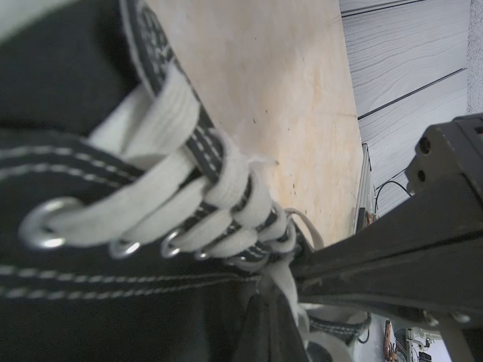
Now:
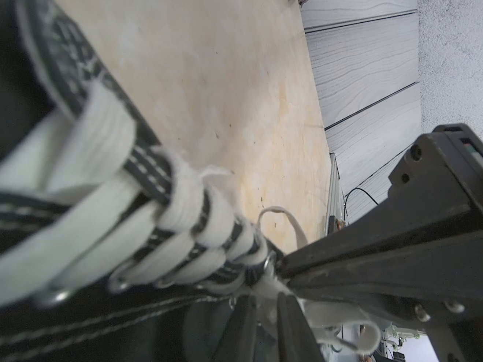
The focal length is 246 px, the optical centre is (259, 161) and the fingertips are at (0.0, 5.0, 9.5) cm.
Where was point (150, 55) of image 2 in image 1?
[196, 40]
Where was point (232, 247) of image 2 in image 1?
[264, 231]
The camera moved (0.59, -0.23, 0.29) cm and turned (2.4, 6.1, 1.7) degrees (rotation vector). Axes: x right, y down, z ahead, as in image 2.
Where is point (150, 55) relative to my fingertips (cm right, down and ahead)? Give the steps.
Match in image 1: (196, 40)
Lens distortion: small
Corrected for the turn = (196, 40) rotated by (-2.4, -6.1, -1.7) degrees = (165, 51)
Disparity in x = 165 − 150 = 15 px
Pixels from centre = 165 − 259 = -94 px
Depth = (focal length × move right − pixels from centre × move ahead) ÷ disparity = (246 × 0.59 − (-94) × 0.29) ÷ 15 = (145.14 − (-27.26)) ÷ 15 = 172.4 ÷ 15 = 11.5 cm
Right of the camera ≈ -5.1 cm
Down from the camera ≈ -4.7 cm
From the fingertips = (right, down, depth) − fingertips = (-5.1, -4.7, 11.5) − (0.0, 5.0, 9.5) = (-5.1, -9.7, 2.0) cm
Is that point where the fingertips would close? no
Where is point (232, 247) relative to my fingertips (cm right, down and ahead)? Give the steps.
Match in image 1: (264, 231)
Lens distortion: small
Corrected for the turn = (264, 231) rotated by (-2.4, -6.1, -1.7) degrees = (240, 243)
Disparity in x = 240 − 232 = 8 px, too small to triangulate
Estimated depth ≈ 7.9 cm
Right of the camera ≈ -0.9 cm
Down from the camera ≈ 2.6 cm
From the fingertips = (right, down, depth) − fingertips = (-0.9, 2.6, 7.9) − (0.0, 5.0, 9.5) = (-0.9, -2.4, -1.6) cm
Is that point where the fingertips would close? no
